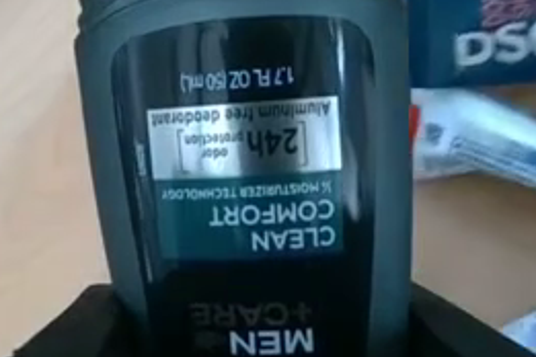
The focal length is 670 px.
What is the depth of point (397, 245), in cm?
8.6
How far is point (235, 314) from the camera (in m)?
0.082
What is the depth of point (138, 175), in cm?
8.4
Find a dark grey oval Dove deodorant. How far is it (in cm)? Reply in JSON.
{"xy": [243, 66], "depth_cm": 7.7}
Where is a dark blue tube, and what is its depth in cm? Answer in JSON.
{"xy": [516, 23], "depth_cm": 15.4}
